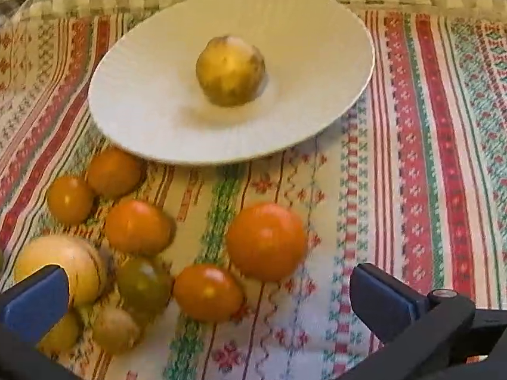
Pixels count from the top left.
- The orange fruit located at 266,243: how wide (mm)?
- 43 millimetres
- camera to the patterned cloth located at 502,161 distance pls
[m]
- 0.260 metres
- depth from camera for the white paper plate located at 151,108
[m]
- 0.336 metres
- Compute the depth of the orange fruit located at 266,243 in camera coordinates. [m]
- 0.225 metres
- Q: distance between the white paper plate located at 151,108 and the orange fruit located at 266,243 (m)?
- 0.158 metres
